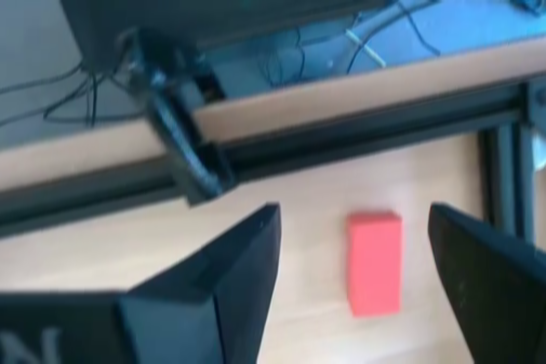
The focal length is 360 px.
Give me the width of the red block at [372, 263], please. 3.1 centimeters
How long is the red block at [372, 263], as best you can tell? 6.1 centimeters
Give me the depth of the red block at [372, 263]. 19.4 centimeters
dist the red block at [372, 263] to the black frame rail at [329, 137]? 7.5 centimeters
